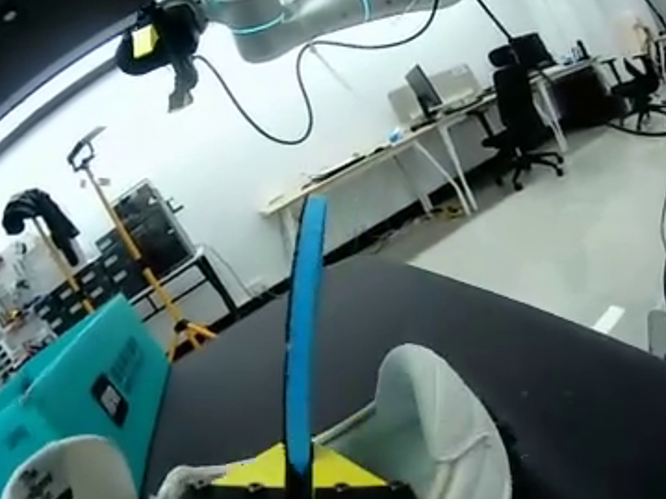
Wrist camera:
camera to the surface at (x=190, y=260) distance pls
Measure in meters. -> approx. 2.559 meters
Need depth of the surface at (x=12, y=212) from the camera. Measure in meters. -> approx. 1.858 meters
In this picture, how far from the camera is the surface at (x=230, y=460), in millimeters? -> approx. 302 millimeters
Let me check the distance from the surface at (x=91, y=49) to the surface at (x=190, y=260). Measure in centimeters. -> approx. 183.1 centimeters
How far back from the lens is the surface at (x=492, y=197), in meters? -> approx. 3.042 meters
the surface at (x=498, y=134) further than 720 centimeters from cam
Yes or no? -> no
